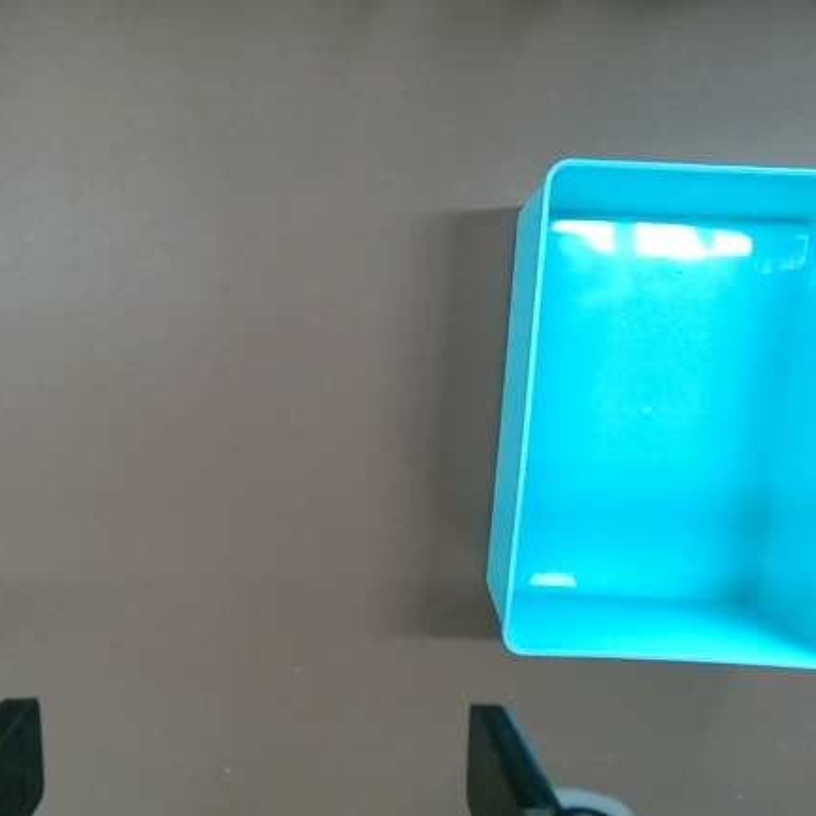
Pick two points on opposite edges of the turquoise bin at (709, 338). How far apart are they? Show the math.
True size ≈ 31.7 cm
Edges: (687, 660), (713, 167)
Apparent size = √((713 − 687)² + (660 − 167)²) = 494 px
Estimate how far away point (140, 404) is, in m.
0.57
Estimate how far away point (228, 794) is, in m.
0.62
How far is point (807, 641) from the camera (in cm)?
51.4
